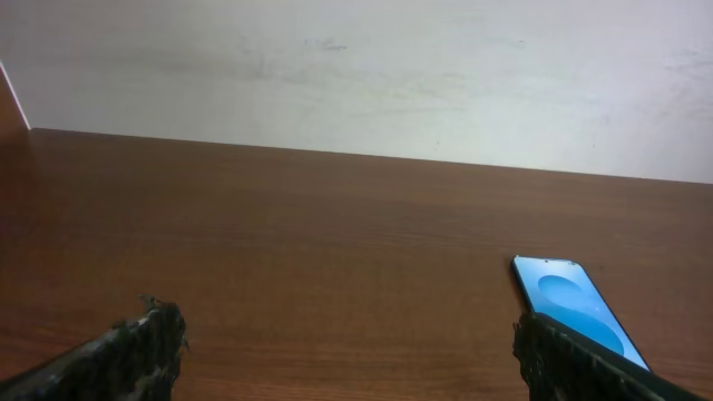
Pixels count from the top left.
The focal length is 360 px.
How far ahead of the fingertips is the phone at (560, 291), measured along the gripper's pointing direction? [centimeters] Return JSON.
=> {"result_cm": 20.9}
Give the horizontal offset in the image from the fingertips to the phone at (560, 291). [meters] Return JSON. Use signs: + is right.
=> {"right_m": 0.201}
